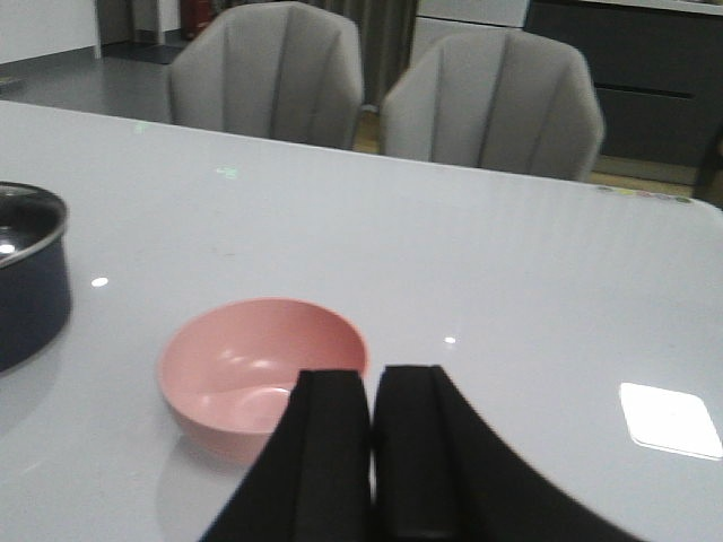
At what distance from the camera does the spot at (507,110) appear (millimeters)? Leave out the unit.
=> 1250
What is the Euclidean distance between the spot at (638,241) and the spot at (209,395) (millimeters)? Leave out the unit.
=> 565
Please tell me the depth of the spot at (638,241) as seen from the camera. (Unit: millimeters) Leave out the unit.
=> 700
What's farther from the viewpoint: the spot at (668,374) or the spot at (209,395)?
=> spot at (668,374)
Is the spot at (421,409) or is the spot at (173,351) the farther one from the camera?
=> spot at (173,351)
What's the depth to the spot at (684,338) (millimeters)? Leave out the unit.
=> 521
